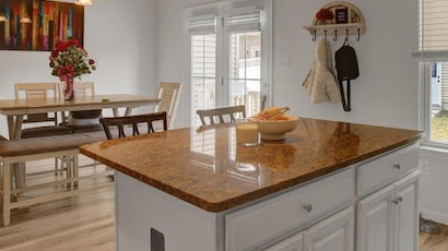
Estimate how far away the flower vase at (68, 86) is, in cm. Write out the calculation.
Edges: (67, 76), (68, 100)
Real size ≈ 24.0 cm
Size in pixels = sqrt((68 - 67)^2 + (100 - 76)^2) = 24 px
Focal length ≈ 380 px
Depth = focal length * real size / size in pixels = 380 * 24.0 / 24 = 380.0 cm
